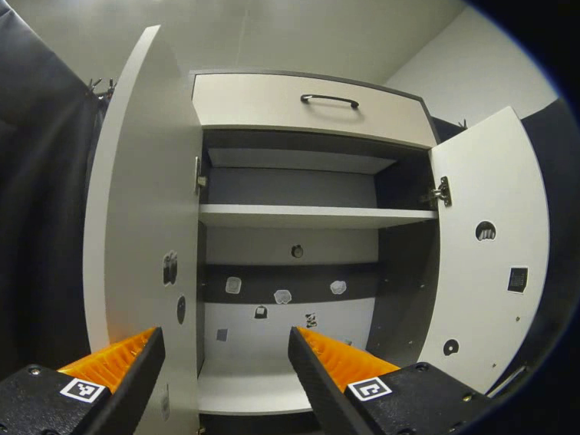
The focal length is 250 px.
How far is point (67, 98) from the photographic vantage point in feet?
1.542

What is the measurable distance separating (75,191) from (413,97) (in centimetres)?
101.2

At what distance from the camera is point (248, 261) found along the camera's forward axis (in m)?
0.614

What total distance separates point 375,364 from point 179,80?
1.033 feet

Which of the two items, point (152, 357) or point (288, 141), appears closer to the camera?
point (152, 357)

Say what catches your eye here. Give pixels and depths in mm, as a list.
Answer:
- handle (331, 100): 444 mm
- cabinet (307, 215): 426 mm

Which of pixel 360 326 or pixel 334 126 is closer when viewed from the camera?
pixel 334 126

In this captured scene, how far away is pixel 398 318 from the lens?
550 millimetres

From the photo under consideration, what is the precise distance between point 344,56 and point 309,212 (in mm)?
2015

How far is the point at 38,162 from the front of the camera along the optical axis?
38.8 cm

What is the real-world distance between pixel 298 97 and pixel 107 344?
1.639 feet

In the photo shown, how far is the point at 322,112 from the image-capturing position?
17.16 inches

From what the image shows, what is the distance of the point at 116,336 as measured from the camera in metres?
0.093

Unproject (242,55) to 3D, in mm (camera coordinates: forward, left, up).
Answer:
(1615, 288, 1541)

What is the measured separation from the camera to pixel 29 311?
0.311 metres

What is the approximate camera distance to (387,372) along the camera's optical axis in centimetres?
8.3

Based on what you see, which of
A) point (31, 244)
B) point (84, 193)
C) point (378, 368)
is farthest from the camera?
point (84, 193)

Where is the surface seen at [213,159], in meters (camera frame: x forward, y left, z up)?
(0.569, 0.183, 0.166)
